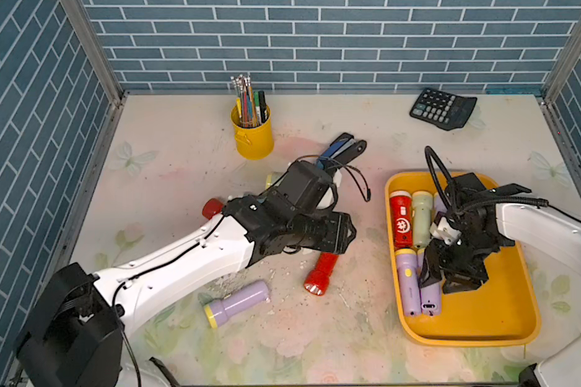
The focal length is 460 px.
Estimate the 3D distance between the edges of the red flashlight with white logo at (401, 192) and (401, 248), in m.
0.12
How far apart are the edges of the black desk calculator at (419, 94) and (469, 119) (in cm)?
14.5
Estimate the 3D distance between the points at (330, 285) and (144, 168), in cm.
52.5
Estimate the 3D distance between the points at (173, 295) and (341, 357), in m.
0.44
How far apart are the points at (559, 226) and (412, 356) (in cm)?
40.0
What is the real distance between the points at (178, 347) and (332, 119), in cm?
63.1
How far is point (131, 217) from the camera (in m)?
1.02
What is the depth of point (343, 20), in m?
1.11
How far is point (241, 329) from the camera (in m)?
0.85
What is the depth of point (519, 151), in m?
1.13
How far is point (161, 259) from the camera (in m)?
0.49
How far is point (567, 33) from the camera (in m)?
1.14
